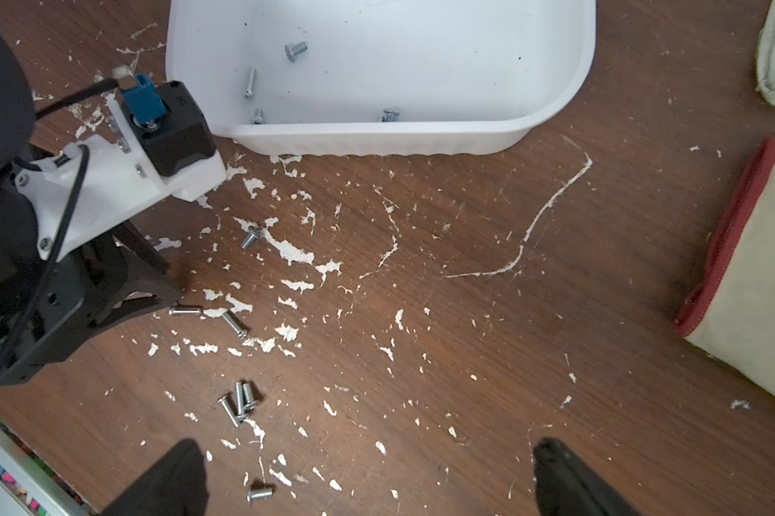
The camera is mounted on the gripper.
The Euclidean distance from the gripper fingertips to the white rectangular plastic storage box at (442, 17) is 280 mm.
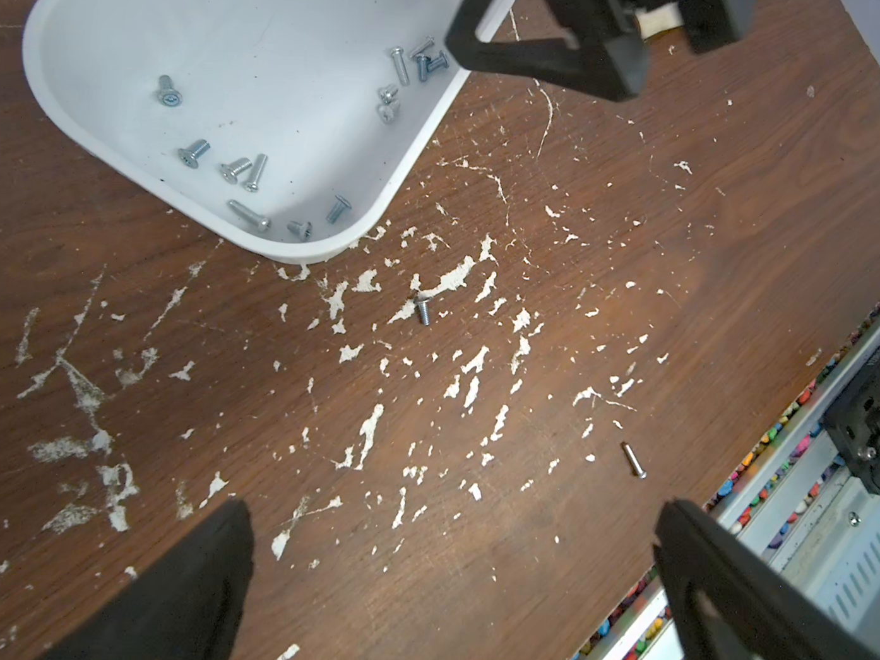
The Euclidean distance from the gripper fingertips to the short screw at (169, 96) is 260 mm.
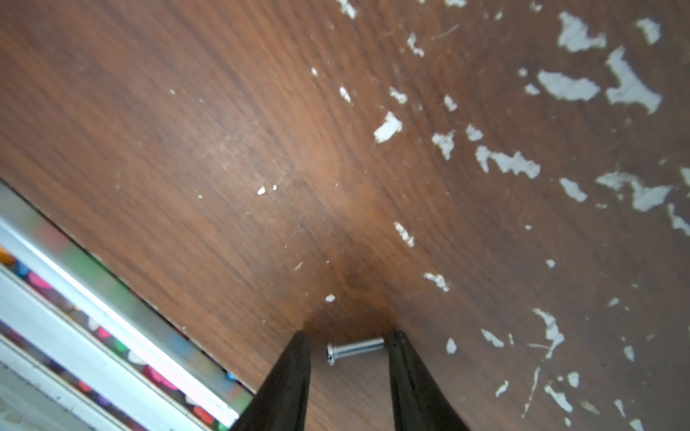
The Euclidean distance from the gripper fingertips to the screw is 10 mm.
